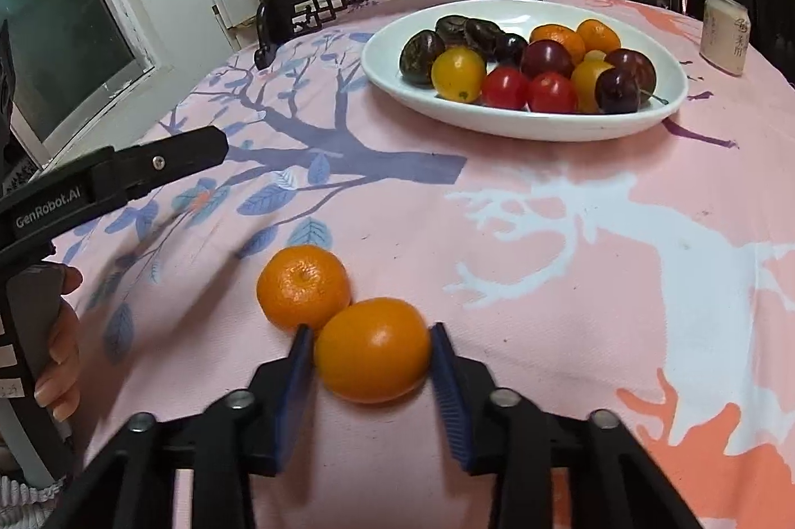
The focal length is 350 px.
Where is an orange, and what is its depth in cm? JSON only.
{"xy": [373, 351], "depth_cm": 10.3}
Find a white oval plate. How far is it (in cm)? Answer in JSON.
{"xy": [516, 14], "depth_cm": 27.5}
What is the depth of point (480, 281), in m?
0.14
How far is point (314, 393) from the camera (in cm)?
12.4
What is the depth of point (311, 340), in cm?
12.1
